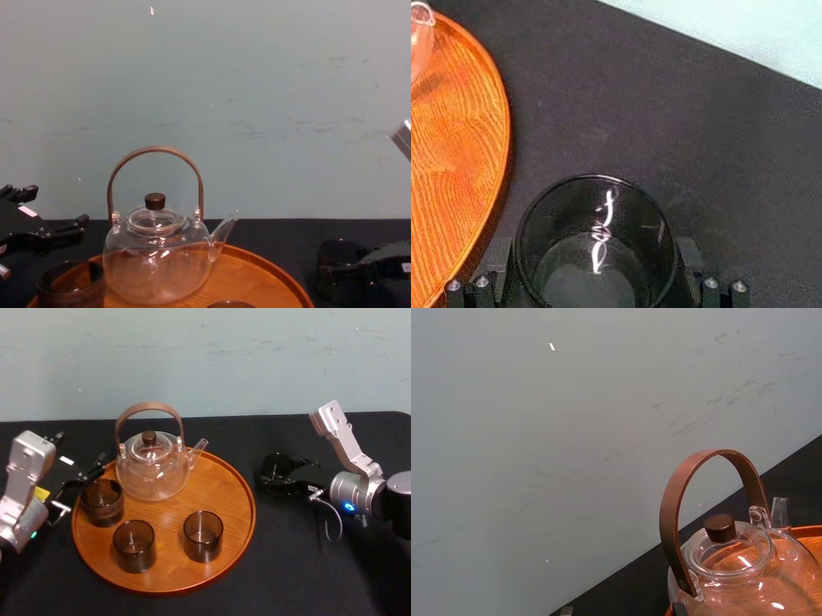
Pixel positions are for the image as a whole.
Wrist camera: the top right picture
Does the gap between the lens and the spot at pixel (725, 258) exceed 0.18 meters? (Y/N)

Y

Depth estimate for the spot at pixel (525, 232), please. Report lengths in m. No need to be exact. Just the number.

0.18

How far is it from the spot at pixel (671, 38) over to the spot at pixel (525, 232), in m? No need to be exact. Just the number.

0.23

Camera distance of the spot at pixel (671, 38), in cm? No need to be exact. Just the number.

34

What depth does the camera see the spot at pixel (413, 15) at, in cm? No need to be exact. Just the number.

20

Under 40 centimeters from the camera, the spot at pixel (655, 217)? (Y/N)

Y

